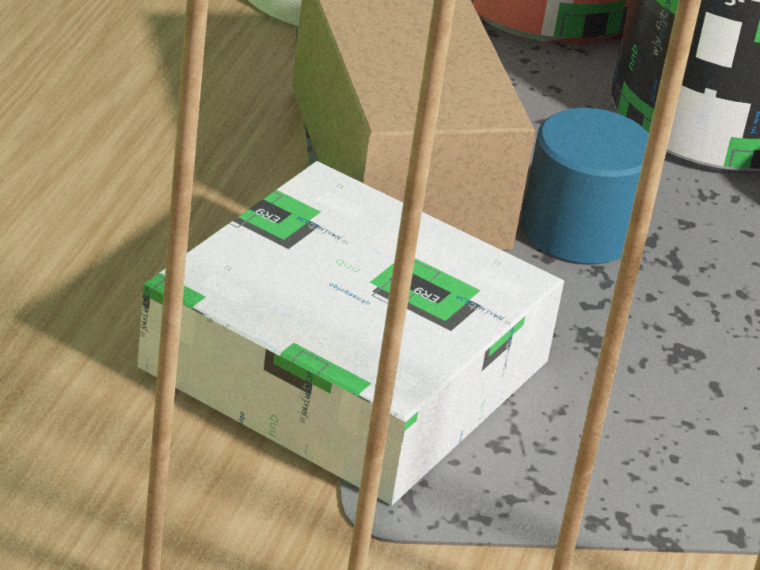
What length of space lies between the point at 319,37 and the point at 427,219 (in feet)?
0.299

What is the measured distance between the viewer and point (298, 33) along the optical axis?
756 millimetres

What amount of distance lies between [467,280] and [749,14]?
0.143m

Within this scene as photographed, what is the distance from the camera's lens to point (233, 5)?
0.810 metres

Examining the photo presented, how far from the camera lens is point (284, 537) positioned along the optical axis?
60.0 centimetres

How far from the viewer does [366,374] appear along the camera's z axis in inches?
23.87

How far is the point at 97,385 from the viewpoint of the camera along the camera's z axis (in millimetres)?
639

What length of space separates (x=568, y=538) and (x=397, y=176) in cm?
17.4

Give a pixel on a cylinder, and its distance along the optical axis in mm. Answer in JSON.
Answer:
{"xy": [583, 184], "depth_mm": 691}

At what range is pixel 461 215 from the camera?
2.288ft

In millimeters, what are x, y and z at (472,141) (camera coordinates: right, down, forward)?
(27, -42, 681)

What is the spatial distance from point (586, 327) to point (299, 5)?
7.03 inches

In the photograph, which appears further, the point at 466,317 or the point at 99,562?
the point at 466,317

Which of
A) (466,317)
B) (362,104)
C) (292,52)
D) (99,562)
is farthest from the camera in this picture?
(292,52)

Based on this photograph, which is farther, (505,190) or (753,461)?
(505,190)

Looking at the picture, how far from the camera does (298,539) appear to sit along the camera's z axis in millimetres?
600

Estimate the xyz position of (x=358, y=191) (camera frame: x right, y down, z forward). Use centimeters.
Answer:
(-0.6, -2.7, 67.3)

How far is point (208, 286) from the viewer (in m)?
0.629
